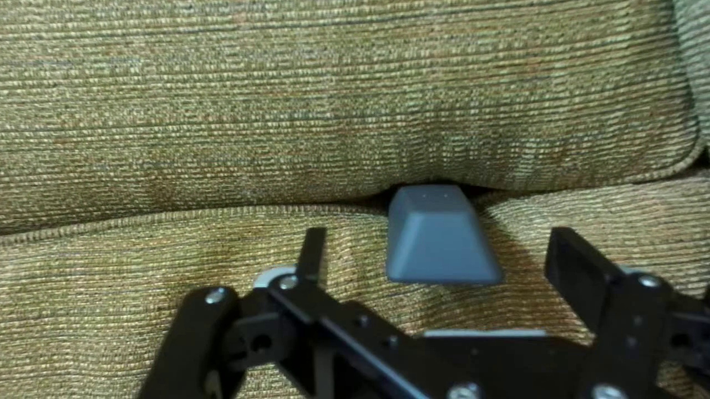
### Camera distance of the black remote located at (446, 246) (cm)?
about 15.1 cm

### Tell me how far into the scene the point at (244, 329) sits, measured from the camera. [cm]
about 11.0 cm

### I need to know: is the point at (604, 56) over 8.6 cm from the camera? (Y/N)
Y

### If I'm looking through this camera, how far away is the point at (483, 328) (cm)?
about 20.5 cm

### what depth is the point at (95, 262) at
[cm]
about 21.0 cm

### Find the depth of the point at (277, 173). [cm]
about 21.4 cm

